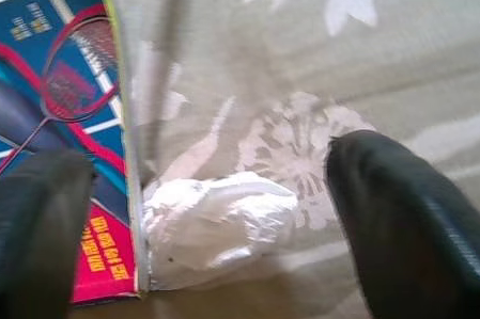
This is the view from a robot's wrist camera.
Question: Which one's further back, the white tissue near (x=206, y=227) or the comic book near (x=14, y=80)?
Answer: the comic book

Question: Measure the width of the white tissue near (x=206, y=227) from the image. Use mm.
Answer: about 35mm

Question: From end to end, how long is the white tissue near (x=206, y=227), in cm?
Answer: about 5.6cm

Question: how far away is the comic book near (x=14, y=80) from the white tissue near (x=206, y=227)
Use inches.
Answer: about 4.4in

